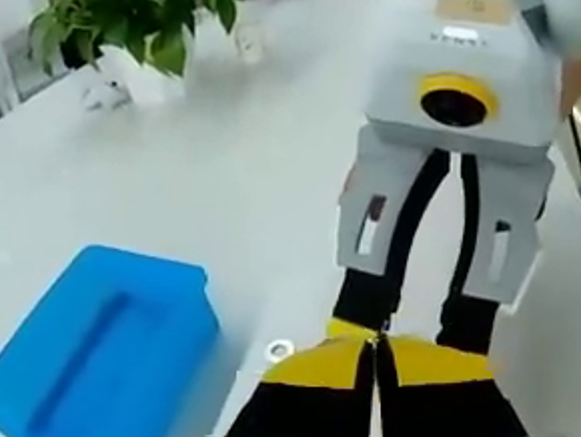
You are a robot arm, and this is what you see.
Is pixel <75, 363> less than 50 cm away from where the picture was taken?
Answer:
yes
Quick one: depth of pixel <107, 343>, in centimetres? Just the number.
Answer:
30.4
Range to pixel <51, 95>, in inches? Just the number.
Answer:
38.0
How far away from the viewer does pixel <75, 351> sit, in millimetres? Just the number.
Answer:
296
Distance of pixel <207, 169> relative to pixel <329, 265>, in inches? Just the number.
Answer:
9.0
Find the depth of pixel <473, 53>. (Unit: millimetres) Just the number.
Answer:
110
